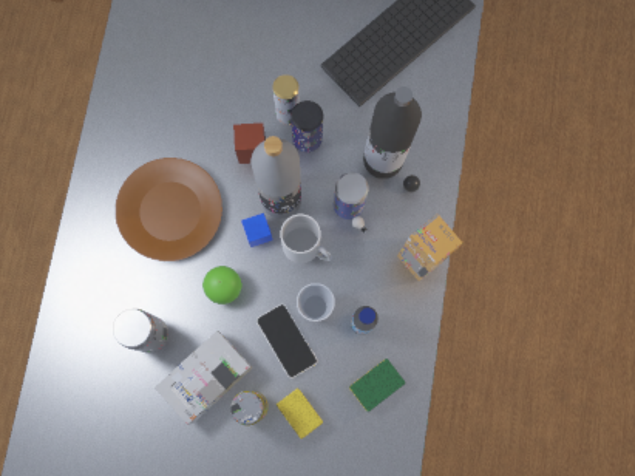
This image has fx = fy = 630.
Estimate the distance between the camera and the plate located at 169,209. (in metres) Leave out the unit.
1.38
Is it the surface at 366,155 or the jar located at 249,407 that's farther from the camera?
surface at 366,155
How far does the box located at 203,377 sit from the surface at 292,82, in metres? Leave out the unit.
0.62
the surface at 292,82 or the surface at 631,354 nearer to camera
surface at 292,82
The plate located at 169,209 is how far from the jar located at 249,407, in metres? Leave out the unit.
0.47
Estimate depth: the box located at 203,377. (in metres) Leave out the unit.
1.23
